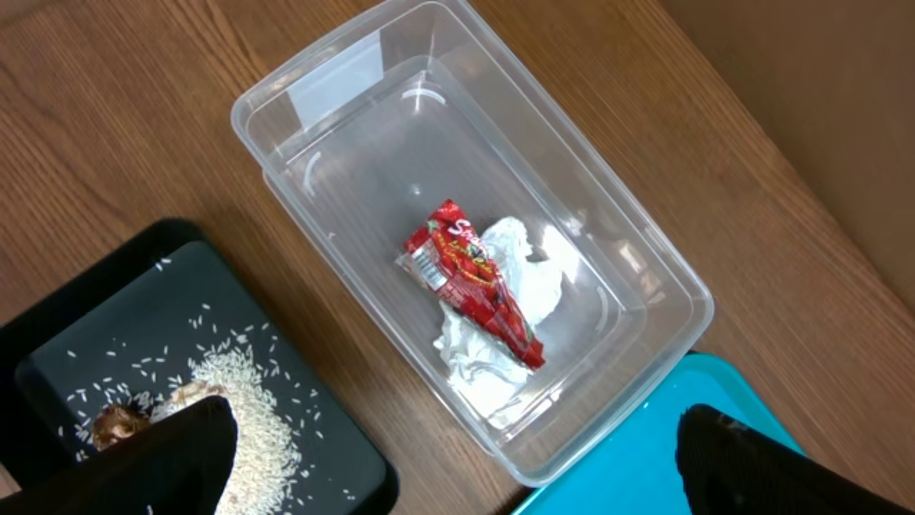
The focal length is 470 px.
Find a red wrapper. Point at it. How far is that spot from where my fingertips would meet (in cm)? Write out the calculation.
Where the fingertips would meet: pixel (455, 423), depth ~ 9.5 cm
Red wrapper: pixel (446, 259), depth ~ 33.7 cm
Forward = object depth - fingertip depth = 33.7 - 9.5 = 24.2 cm
Right of the fingertips ~ -0.9 cm
Down from the fingertips ~ -3.3 cm
Distance = sqrt(forward**2 + right**2 + down**2) = sqrt(24.2**2 + (-0.9)**2 + (-3.3)**2) = 24.4 cm
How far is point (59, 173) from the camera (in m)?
0.370
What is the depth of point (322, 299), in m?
0.385
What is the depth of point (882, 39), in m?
0.355
